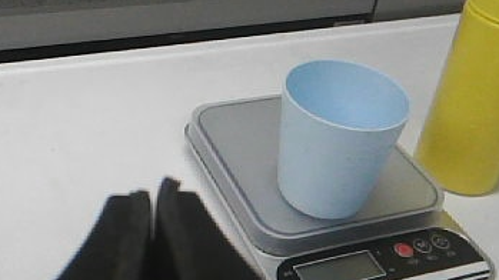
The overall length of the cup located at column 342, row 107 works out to 100 millimeters.
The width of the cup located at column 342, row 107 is 64 millimeters.
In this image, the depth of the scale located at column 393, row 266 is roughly 445 millimeters.
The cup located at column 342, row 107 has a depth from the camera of 465 millimeters.
